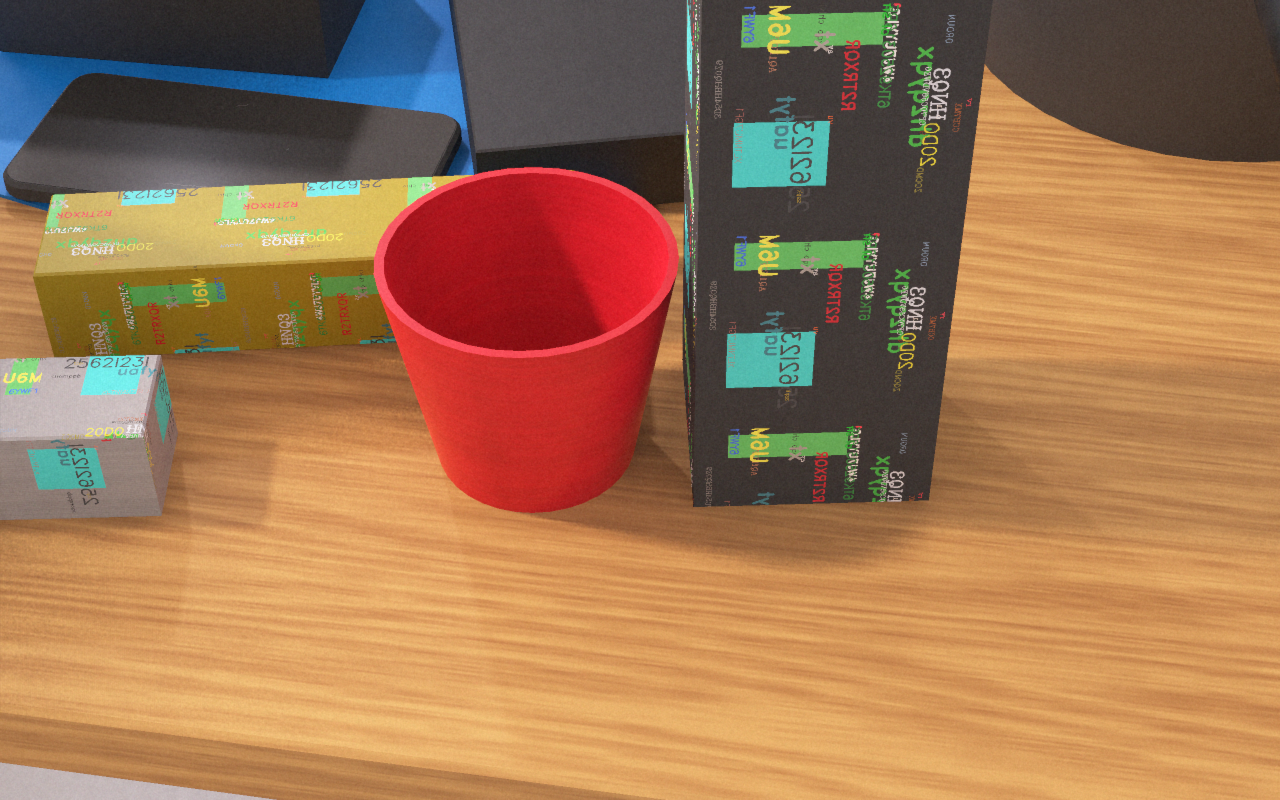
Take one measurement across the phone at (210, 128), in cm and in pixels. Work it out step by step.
Physical size: about 15.4 cm
Endpoints: (26, 141), (435, 113)
Apparent size = sqrt((435 - 26)^2 + (141 - 113)^2) = 410 px
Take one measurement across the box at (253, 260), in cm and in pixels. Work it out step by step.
Physical size: about 5.6 cm
Endpoints: (250, 185), (258, 348)
Apparent size = sqrt((258 - 250)^2 + (348 - 185)^2) = 163 px
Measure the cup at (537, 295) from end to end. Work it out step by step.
Physical size: about 10.6 cm
Endpoints: (492, 171), (608, 488)
Apparent size = sqrt((608 - 492)^2 + (488 - 171)^2) = 338 px
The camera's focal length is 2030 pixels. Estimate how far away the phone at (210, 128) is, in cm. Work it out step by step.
Depth = focal length * physical size / apparent size = 2030 * 15.4 / 410 = 76.2 cm
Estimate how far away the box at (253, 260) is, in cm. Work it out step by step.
Depth = focal length * physical size / apparent size = 2030 * 5.6 / 163 = 69.7 cm
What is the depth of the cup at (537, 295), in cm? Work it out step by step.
Depth = focal length * physical size / apparent size = 2030 * 10.6 / 338 = 63.7 cm
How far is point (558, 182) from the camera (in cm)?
63.9
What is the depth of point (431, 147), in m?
0.76
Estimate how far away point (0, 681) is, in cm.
58.6
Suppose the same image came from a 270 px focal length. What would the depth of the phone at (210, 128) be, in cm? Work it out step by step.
Depth = focal length * physical size / apparent size = 270 * 15.4 / 410 = 10.1 cm
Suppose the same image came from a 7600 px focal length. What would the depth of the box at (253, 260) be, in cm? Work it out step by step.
Depth = focal length * physical size / apparent size = 7600 * 5.6 / 163 = 261.1 cm
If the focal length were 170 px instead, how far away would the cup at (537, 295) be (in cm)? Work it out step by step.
Depth = focal length * physical size / apparent size = 170 * 10.6 / 338 = 5.3 cm
